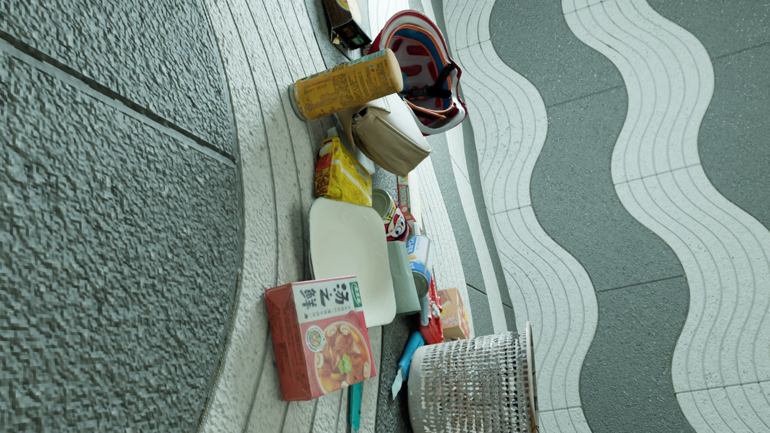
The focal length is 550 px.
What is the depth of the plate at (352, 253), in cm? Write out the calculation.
Opposite edges: (348, 203), (366, 326)
Physical span ≈ 15.9 cm
Span in pixels = sqrt((366 - 348)^2 + (326 - 203)^2) = 124 px
Distance from the camera = focal length * physical span / span in pixels = 550 * 15.9 / 124 = 70.5 cm
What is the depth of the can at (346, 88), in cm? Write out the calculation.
Opposite edges: (292, 105), (400, 68)
Physical span ≈ 15.4 cm
Span in pixels = sqrt((400 - 292)^2 + (105 - 68)^2) = 114 px
Distance from the camera = focal length * physical span / span in pixels = 550 * 15.4 / 114 = 74.3 cm
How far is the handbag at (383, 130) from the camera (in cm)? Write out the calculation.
Opposite edges: (366, 102), (406, 176)
Physical span ≈ 13.0 cm
Span in pixels = sqrt((406 - 366)^2 + (176 - 102)^2) = 84 px
Distance from the camera = focal length * physical span / span in pixels = 550 * 13.0 / 84 = 85.1 cm
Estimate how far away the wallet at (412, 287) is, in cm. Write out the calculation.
Opposite edges: (407, 242), (412, 313)
Physical span ≈ 12.6 cm
Span in pixels = sqrt((412 - 407)^2 + (313 - 242)^2) = 71 px
Distance from the camera = focal length * physical span / span in pixels = 550 * 12.6 / 71 = 97.6 cm
